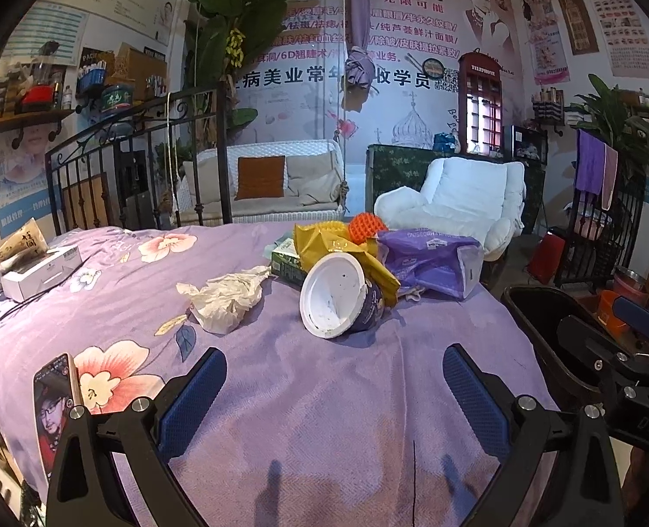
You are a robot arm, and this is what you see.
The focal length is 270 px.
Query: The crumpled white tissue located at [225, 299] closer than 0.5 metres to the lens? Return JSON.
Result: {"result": true}
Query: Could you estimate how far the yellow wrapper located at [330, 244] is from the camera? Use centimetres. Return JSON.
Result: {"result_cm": 31}
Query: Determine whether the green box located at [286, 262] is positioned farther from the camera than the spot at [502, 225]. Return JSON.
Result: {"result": false}
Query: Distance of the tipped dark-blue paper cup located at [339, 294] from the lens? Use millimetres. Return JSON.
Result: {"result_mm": 273}
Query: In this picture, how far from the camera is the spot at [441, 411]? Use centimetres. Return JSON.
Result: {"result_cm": 17}
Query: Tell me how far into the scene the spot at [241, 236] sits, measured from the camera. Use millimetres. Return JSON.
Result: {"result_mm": 549}
